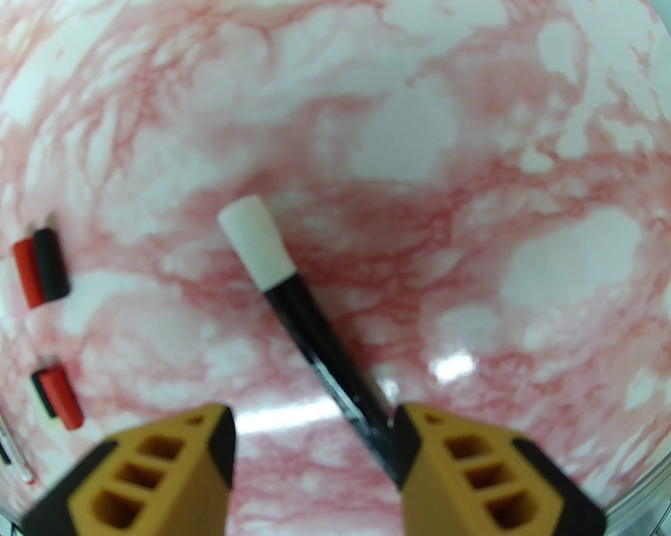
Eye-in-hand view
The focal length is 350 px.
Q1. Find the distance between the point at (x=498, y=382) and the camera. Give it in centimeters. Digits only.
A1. 12.4

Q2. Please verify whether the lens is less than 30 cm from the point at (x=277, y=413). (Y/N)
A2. Y

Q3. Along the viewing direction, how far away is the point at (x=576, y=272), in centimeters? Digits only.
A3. 11.5

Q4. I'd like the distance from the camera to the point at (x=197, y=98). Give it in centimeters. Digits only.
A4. 12.8

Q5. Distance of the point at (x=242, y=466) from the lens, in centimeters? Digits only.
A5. 14.4

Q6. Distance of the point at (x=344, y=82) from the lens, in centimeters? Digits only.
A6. 12.0

